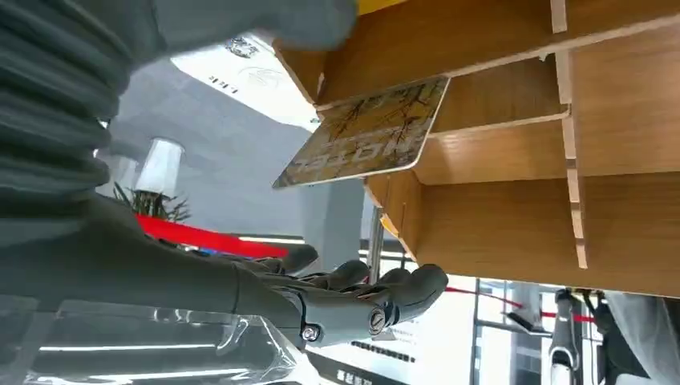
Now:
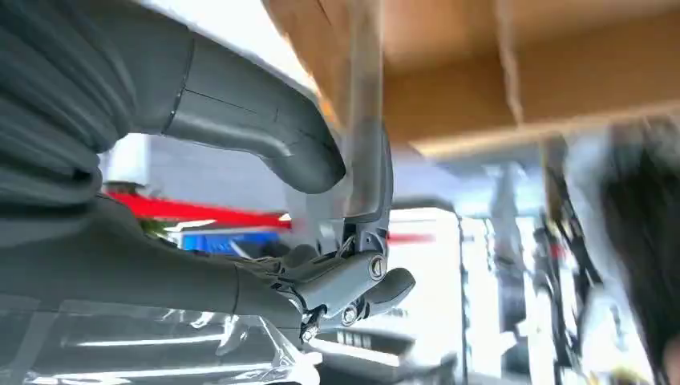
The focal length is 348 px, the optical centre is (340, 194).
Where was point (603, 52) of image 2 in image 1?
[665, 205]
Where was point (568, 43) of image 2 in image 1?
[624, 186]
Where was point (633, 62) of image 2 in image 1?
out of view
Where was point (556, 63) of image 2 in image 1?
[610, 205]
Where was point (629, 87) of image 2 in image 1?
out of view
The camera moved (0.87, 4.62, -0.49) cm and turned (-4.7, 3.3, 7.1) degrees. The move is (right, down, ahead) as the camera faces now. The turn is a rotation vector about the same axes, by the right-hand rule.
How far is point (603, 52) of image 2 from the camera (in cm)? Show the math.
Match in image 1: (665, 205)
Lens distortion: small
Without the rotation = (665, 205) rotated by (4.7, -3.3, -7.1) degrees = (628, 139)
Shift in y = 139 - 52 = 87 px
Pixels from centre = 139 - 194 = -55 px
Depth = (focal length * move down - pixels from centre * move ahead) / shift = (348 * 4.62 - (-55) * (-0.49)) / 87 = (1607.76 - 26.95) / 87 = 1580.81 / 87 = 18.2 cm
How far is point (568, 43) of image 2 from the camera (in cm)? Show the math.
Match in image 1: (624, 186)
Lens distortion: small
Without the rotation = (624, 186) rotated by (4.7, -3.3, -7.1) degrees = (590, 126)
Shift in y = 126 - 43 = 83 px
Pixels from centre = 126 - 194 = -68 px
Depth = (focal length * move down - pixels from centre * move ahead) / shift = (348 * 4.62 - (-68) * (-0.49)) / 83 = (1607.76 - 33.32) / 83 = 1574.44 / 83 = 19.0 cm
